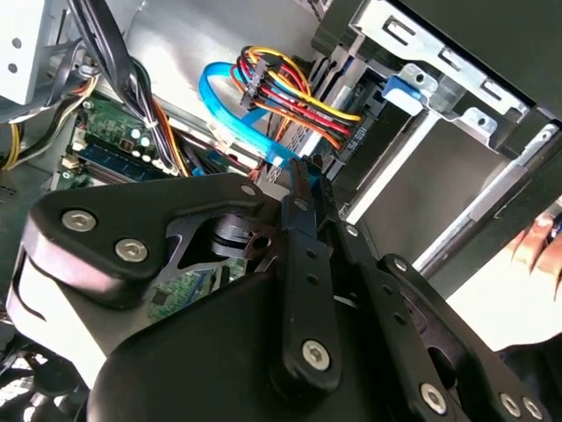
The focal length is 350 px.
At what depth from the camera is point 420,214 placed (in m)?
0.227

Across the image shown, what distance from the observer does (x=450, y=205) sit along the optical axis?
200mm

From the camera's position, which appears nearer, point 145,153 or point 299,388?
point 299,388

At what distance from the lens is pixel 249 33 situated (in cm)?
27.3

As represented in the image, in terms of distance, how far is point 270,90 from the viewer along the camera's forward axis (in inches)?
5.82

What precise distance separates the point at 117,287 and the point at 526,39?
5.87 inches

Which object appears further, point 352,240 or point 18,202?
point 18,202

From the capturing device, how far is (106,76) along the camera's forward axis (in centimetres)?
20.6

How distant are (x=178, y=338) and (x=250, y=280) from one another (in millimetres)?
26

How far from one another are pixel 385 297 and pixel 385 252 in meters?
0.161

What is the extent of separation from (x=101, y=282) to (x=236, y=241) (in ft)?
0.167

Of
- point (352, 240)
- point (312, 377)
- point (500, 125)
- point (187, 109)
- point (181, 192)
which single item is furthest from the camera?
point (187, 109)

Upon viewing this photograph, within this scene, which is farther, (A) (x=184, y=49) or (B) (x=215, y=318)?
(A) (x=184, y=49)

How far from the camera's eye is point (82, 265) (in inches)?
2.60

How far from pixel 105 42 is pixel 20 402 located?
305 mm

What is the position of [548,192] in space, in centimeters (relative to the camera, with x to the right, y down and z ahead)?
(11.7, -0.7, 15.0)

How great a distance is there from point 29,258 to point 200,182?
4.9 centimetres

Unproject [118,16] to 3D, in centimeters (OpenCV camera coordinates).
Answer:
(-9.9, -11.8, 21.1)

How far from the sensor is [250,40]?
0.904 ft

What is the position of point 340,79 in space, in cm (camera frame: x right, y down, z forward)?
(3.0, -6.3, 17.1)

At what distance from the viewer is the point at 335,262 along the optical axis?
0.117m

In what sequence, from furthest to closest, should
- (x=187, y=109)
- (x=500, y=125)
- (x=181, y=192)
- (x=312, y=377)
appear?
(x=187, y=109)
(x=500, y=125)
(x=181, y=192)
(x=312, y=377)

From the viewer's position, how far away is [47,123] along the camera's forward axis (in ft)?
0.967
